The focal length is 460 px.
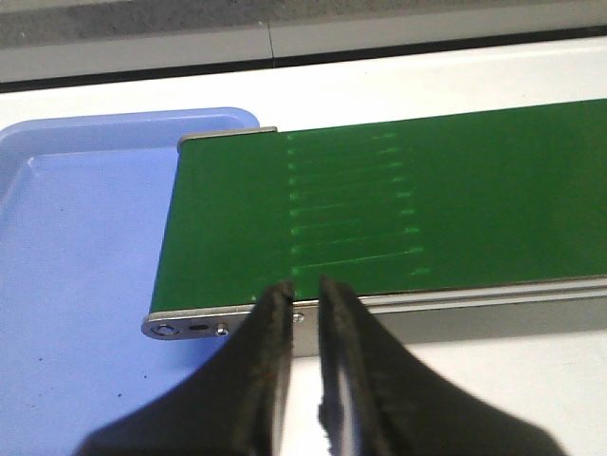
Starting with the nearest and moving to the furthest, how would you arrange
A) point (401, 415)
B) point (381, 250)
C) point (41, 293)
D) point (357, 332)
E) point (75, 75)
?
point (401, 415) < point (357, 332) < point (381, 250) < point (41, 293) < point (75, 75)

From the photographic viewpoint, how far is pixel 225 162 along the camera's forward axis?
13.26 inches

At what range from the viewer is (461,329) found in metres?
0.297

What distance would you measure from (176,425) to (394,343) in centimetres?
4.1

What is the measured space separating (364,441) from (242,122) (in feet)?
1.253

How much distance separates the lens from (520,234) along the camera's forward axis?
0.280 m

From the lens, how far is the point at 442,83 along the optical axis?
1.544ft

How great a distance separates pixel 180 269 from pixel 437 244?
0.516ft

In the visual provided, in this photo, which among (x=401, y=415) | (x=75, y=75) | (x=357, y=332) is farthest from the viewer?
(x=75, y=75)

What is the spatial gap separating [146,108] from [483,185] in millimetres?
350

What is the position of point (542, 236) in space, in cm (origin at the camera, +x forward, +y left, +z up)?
(27.8, -14.1, -1.7)

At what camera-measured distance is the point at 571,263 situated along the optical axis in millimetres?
264

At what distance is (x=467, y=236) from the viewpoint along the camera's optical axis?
0.282 meters

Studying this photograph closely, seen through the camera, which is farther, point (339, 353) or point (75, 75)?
point (75, 75)

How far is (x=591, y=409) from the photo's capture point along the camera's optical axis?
27.2 centimetres

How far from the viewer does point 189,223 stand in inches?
12.09

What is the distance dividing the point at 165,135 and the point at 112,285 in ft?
0.500

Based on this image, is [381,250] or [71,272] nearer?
[381,250]

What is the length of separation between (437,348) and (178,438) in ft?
0.905

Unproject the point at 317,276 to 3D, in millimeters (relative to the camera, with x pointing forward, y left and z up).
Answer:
(274, -8, -41)

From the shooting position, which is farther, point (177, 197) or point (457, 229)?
point (177, 197)

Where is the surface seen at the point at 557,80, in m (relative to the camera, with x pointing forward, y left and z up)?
(0.453, -0.244, 0.122)

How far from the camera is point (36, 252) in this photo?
0.383m
